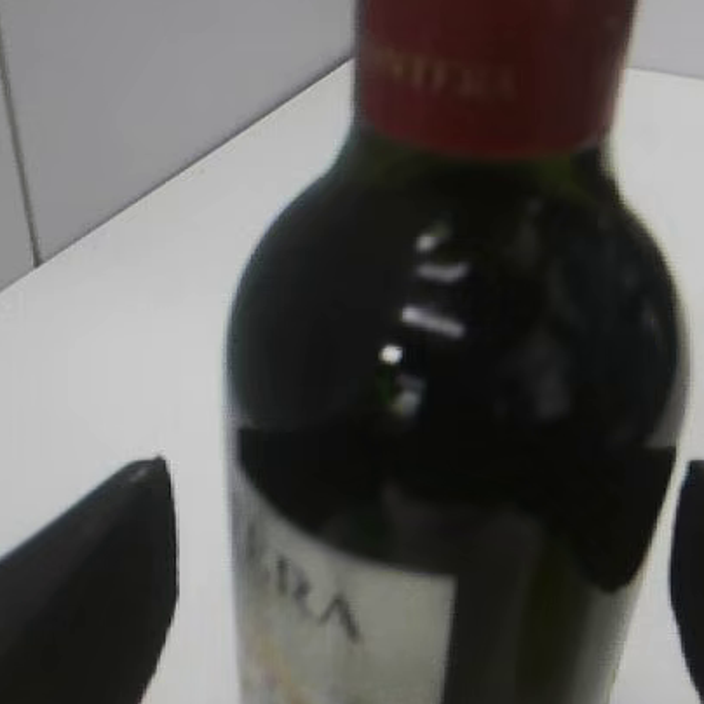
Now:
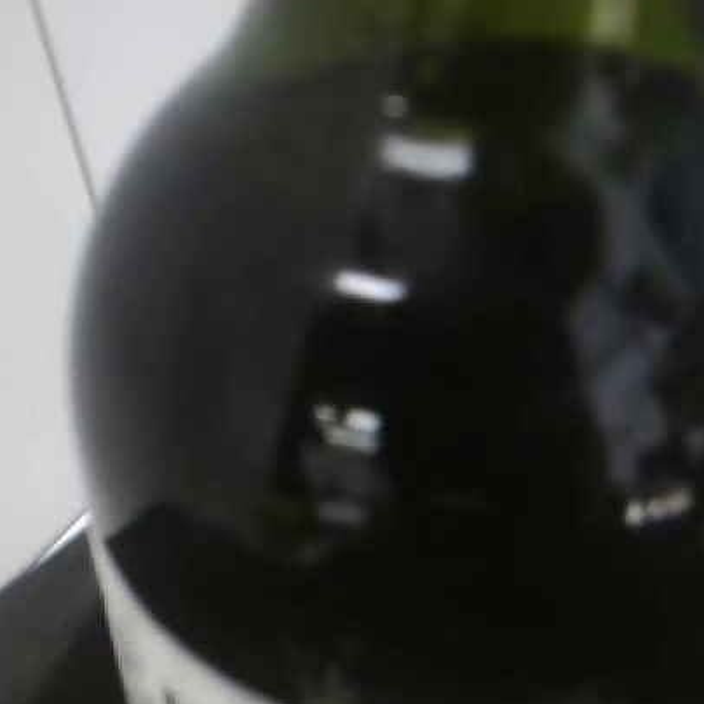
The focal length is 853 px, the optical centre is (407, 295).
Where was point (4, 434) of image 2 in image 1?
out of view
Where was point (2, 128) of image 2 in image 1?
out of view
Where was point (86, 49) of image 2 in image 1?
out of view
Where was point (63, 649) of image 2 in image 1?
on the gripper
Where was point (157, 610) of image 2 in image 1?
on the gripper
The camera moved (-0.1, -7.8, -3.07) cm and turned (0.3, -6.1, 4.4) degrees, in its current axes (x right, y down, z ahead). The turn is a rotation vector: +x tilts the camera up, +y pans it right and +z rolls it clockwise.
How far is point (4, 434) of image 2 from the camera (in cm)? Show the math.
Match in image 1: out of view, so can't triangulate
Depth ~ 35.0 cm
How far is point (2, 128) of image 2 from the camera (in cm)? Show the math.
Match in image 1: out of view, so can't triangulate
Depth ~ 32.7 cm
